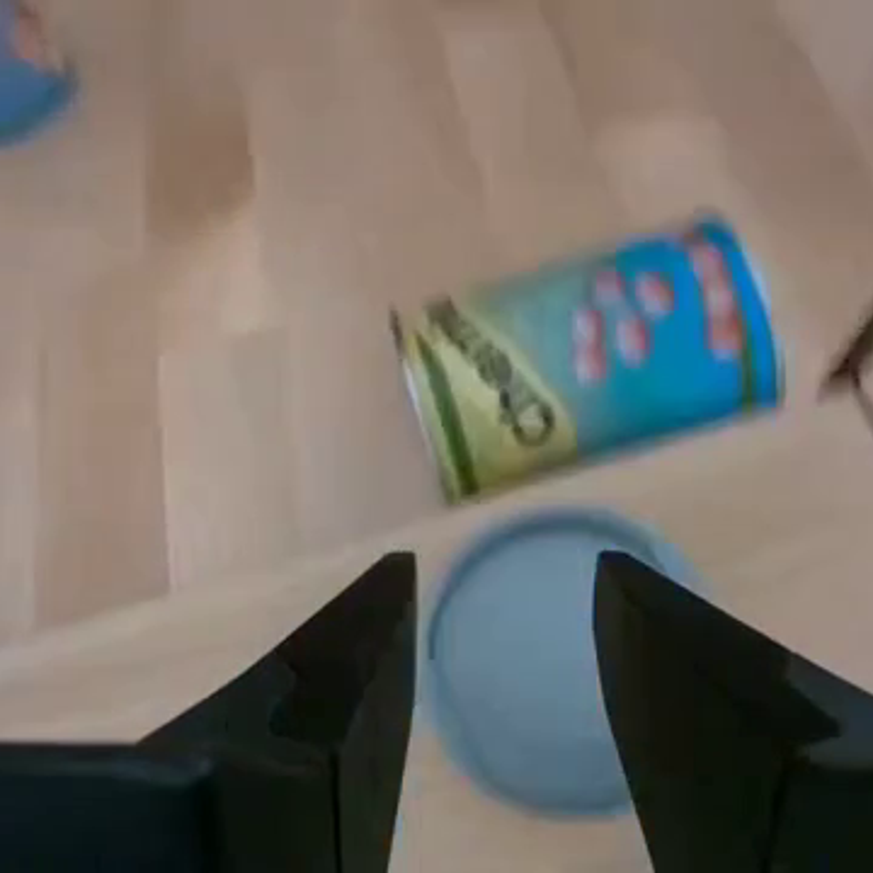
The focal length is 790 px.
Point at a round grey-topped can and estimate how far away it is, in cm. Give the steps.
Location: (549, 675)
Opposite edges: (507, 801), (576, 511)
Size in the image = √((576 − 507)² + (801 − 511)²) = 298 px
Actual size ≈ 6.4 cm
Depth = focal length × actual size ÷ size in the image = 790 × 6.4 ÷ 298 = 17.0 cm
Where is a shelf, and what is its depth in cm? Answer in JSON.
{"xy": [13, 692], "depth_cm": 21.1}
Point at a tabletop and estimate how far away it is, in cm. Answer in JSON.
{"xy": [255, 318], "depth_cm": 30.4}
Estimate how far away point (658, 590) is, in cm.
9.2
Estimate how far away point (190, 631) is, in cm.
21.1
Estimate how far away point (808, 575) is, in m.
0.20
